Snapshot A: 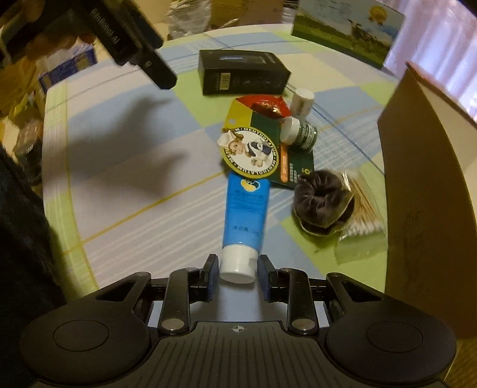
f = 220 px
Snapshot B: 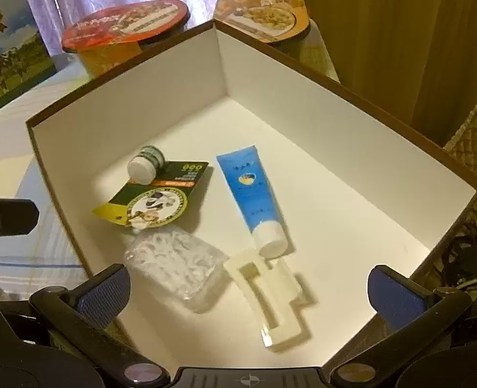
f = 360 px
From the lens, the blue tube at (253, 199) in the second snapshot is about 14.1 inches away.
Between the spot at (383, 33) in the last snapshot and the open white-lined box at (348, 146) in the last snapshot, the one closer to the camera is the open white-lined box at (348, 146) in the last snapshot.
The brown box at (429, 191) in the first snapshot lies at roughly 5.8 inches from the camera.
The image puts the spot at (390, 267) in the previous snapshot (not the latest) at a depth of 7.1 inches.
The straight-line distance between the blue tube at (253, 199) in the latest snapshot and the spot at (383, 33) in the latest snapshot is 19.8 inches.
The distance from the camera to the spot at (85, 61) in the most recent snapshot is 19.5 inches.
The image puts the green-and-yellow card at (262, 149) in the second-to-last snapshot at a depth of 8.6 inches.
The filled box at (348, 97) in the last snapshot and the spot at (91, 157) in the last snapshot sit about 11.7 inches from each other.
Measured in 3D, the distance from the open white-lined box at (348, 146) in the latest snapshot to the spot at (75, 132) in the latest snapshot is 11.4 inches.
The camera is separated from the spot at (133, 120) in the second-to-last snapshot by 9.8 inches.
